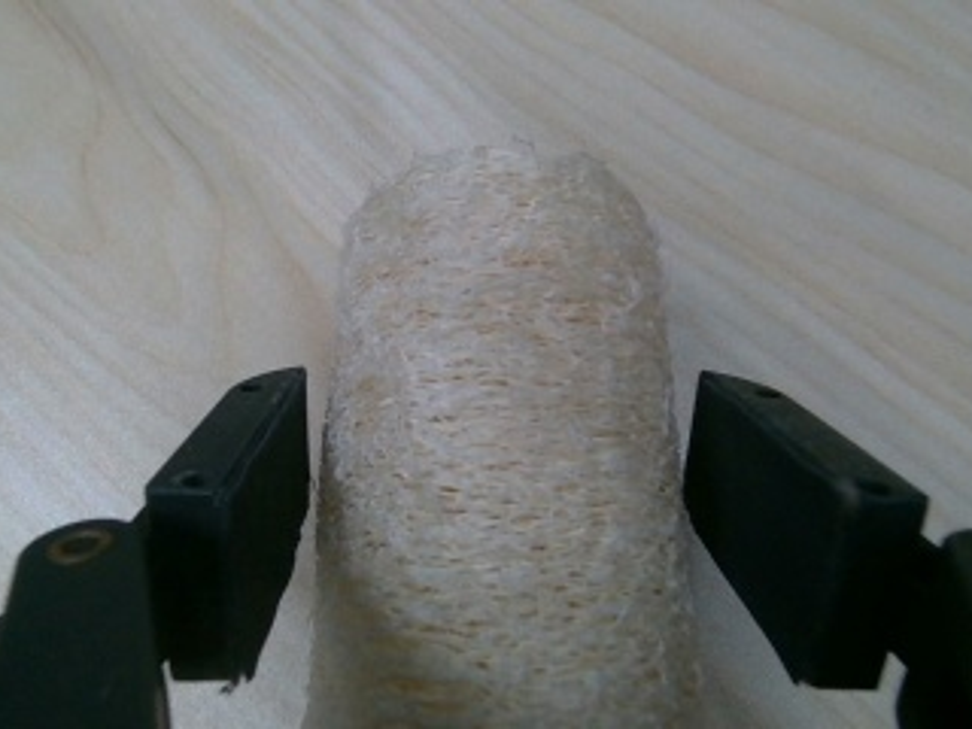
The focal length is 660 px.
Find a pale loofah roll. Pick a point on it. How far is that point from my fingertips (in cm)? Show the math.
Where the fingertips would meet: at (485, 402), depth ≈ 11.2 cm
Pale loofah roll: at (502, 618), depth ≈ 6.6 cm
Forward = object depth − fingertip depth = 6.6 − 11.2 = -4.6 cm
Right of the fingertips ≈ -0.2 cm
Down from the fingertips ≈ 1.9 cm
Straight-line distance = √(forward² + right² + down²) = √((-4.6)² + (-0.2)² + 1.9²) = 5.0 cm
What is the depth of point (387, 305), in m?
0.081
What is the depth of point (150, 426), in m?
0.122
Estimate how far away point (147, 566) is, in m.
0.059
